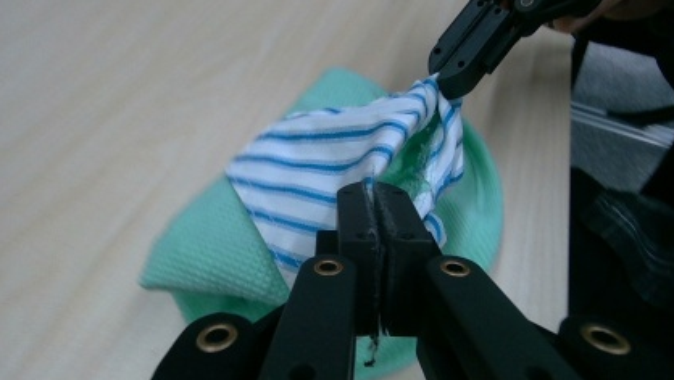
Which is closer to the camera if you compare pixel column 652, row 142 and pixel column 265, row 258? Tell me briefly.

Looks like pixel column 265, row 258.

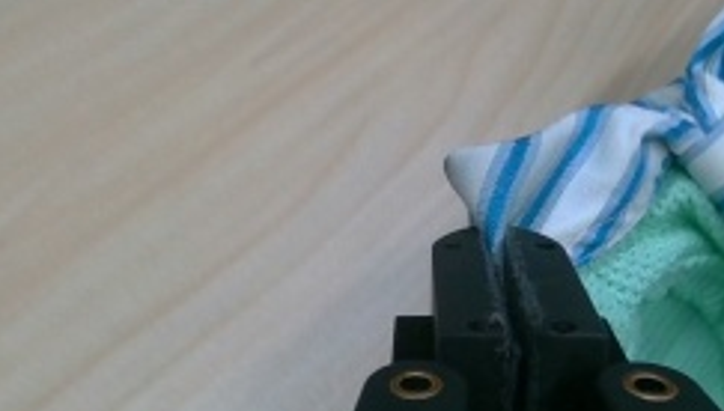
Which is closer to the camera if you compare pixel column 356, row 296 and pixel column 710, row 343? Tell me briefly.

Looks like pixel column 710, row 343.

